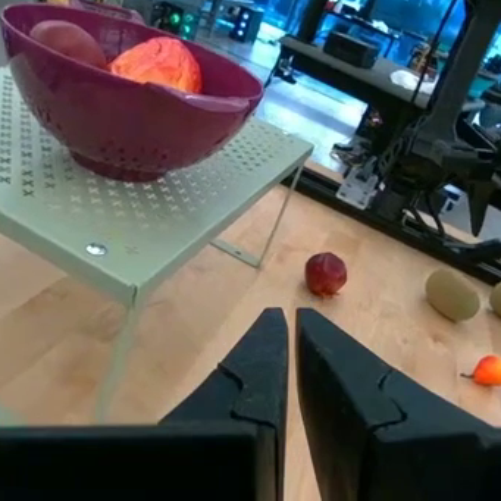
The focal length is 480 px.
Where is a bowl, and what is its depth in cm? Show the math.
Position in the image: (137, 128)
Endpoints: (3, 40), (223, 145)
Span in pixels = √((223 − 3)² + (145 − 40)²) = 244 px
Actual span ≈ 11.9 cm
Distance from the camera = focal length × actual span ÷ span in pixels = 480 × 11.9 ÷ 244 = 23.4 cm
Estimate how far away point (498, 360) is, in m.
0.494
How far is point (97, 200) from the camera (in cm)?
25.7
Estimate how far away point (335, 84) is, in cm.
121.5
